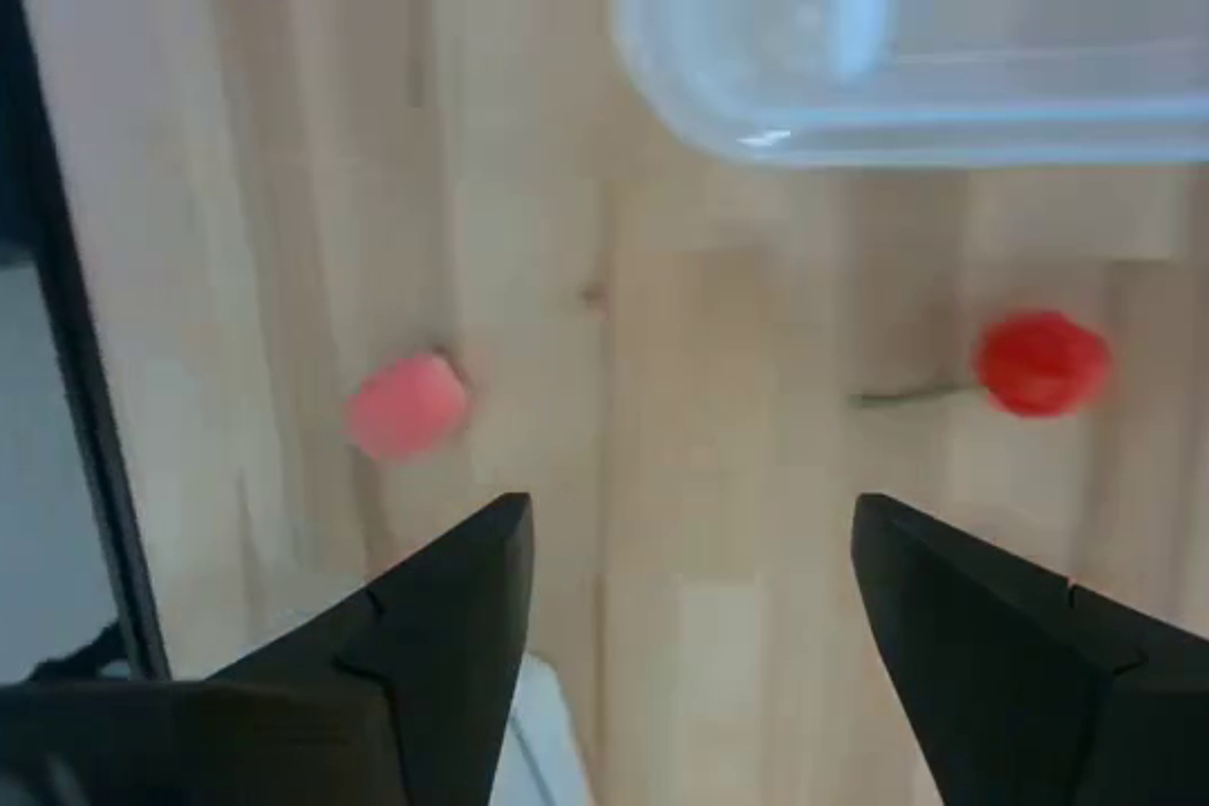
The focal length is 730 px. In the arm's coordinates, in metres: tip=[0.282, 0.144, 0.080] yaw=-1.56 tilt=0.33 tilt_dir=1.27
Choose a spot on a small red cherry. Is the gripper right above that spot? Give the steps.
Small red cherry: pixel (1042, 366)
Where the gripper would land: (793, 393)
Offset right in the picture ≈ 0.057 m
Offset up in the picture ≈ 0.011 m
Picture right, in the arm's axes = (cos(yaw), sin(yaw)) = (cos(-1.56), sin(-1.56)) = (0.011, -1.000)
Picture up, in the arm's axes = (-sin(yaw), cos(yaw)) = (1.000, 0.011)
Move = offset right × picture right + offset up × picture up = 0.057 × (0.011, -1.000) + 0.011 × (1.000, 0.011) = (0.012, -0.057) m
Goal = tip + move = (0.282, 0.144) + (0.012, -0.057) = (0.294, 0.087) m
Length of the move = √(0.012² + (-0.057)²) = 0.058 m
Lined up (within 0.02 m)? 0.058 ≥ 0.02, so no
